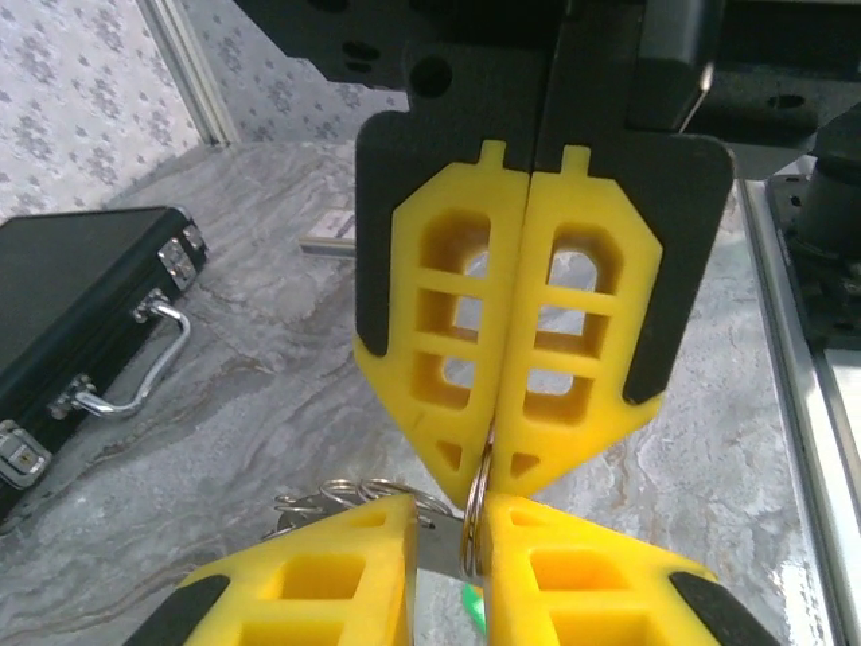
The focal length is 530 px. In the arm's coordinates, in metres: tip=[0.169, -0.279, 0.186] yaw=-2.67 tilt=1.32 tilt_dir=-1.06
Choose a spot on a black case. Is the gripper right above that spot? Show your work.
Black case: at (76, 269)
Where the gripper would land: (451, 543)
Error right in the image ≈ -0.307 m
Error up in the image ≈ 0.291 m
Image right, in the arm's axes = (cos(yaw), sin(yaw)) = (cos(-2.67), sin(-2.67)) = (-0.891, -0.454)
Image up, in the arm's axes = (-sin(yaw), cos(yaw)) = (0.454, -0.891)
Move = error right × image right + error up × image up = -0.307 × (-0.891, -0.454) + 0.291 × (0.454, -0.891) = (0.406, -0.120) m
Goal = tip + move = (0.169, -0.279) + (0.406, -0.120) = (0.575, -0.399) m
Distance to move = √(0.406² + (-0.120)²) = 0.423 m
Lined up (within 0.02 m)? 0.423 ≥ 0.02, so no
